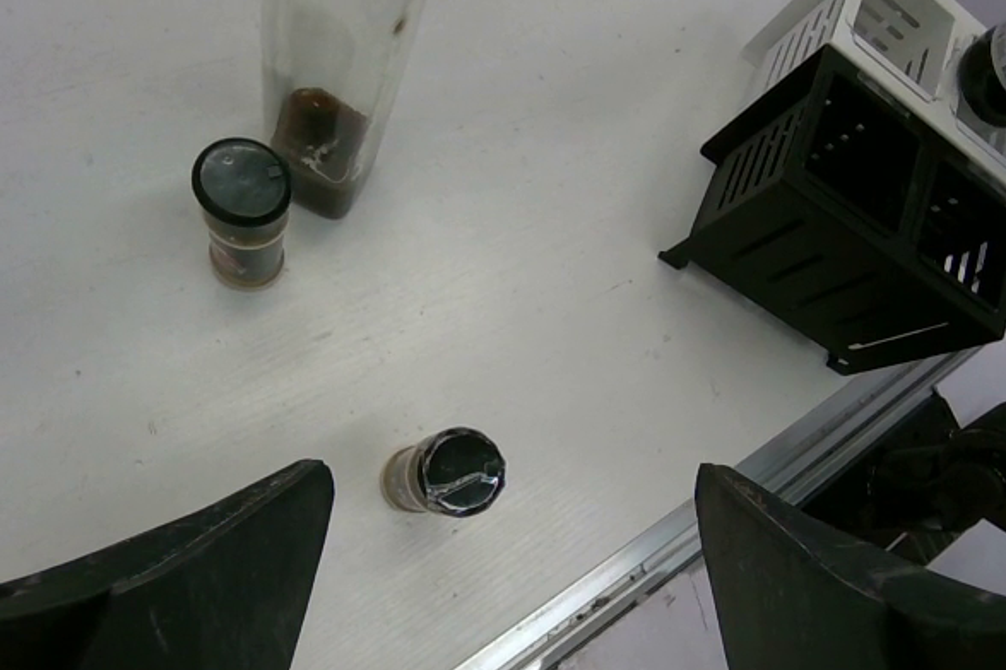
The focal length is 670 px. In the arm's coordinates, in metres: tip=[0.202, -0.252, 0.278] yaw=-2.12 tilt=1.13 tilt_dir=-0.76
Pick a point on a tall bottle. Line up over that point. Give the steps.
Tall bottle: at (336, 40)
Spot straight below the gripper: (345, 514)
Gap right in the image ≈ -0.037 m
Gap up in the image ≈ 0.171 m
Image right, in the arm's axes = (cos(yaw), sin(yaw)) = (cos(-2.12), sin(-2.12)) = (-0.522, -0.853)
Image up, in the arm's axes = (-sin(yaw), cos(yaw)) = (0.853, -0.522)
Move = gap right * image right + gap up * image up = -0.037 * (-0.522, -0.853) + 0.171 * (0.853, -0.522) = (0.165, -0.058) m
Target = tip + move = (0.202, -0.252) + (0.165, -0.058) = (0.367, -0.310) m
Length of the move = sqrt(0.165^2 + (-0.058)^2) = 0.175 m
Lined up already (within 0.02 m)? 0.175 >= 0.02, so no
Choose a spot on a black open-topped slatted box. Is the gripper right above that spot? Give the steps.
Black open-topped slatted box: at (842, 216)
Spot straight below the gripper: (345, 514)
Gap right in the image ≈ 0.249 m
Gap up in the image ≈ 0.169 m
Image right, in the arm's axes = (cos(yaw), sin(yaw)) = (cos(-2.12), sin(-2.12)) = (-0.522, -0.853)
Image up, in the arm's axes = (-sin(yaw), cos(yaw)) = (0.853, -0.522)
Move = gap right * image right + gap up * image up = 0.249 * (-0.522, -0.853) + 0.169 * (0.853, -0.522) = (0.014, -0.301) m
Target = tip + move = (0.202, -0.252) + (0.014, -0.301) = (0.216, -0.553) m
Length of the move = sqrt(0.014^2 + (-0.301)^2) = 0.301 m
Lined up (within 0.02 m)? 0.301 >= 0.02, so no
